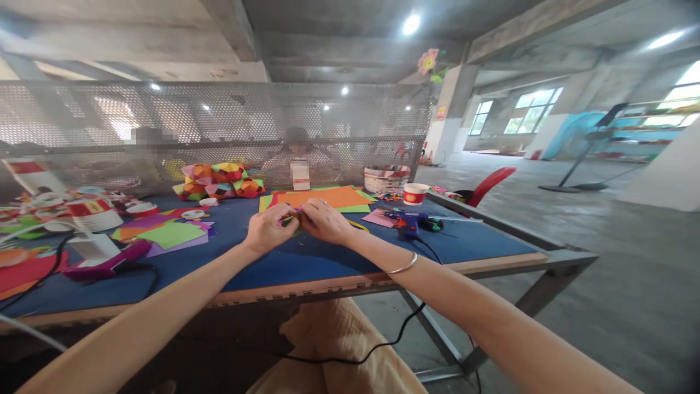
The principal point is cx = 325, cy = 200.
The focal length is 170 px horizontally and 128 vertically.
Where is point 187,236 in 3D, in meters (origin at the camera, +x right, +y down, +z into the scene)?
(-0.328, 0.115, 0.412)

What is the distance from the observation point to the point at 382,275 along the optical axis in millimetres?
281

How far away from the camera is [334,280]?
0.883ft

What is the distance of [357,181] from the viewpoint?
861 mm

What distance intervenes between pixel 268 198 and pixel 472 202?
1.256 metres

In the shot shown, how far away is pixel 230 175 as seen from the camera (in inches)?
24.33

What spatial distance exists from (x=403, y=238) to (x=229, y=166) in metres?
0.615

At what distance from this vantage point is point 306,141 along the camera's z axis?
128.9 cm

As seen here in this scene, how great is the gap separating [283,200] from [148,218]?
1.344 ft

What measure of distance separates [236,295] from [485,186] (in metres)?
1.467

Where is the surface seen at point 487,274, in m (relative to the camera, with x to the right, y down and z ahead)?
(0.288, 0.174, 0.306)

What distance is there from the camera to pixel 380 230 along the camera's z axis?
16.30 inches

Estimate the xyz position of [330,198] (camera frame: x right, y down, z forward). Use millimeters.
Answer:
(20, -4, 611)

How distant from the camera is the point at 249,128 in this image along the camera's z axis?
240.83 inches

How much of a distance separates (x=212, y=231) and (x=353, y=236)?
359 millimetres

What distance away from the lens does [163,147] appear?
1089 millimetres

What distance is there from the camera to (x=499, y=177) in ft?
3.517
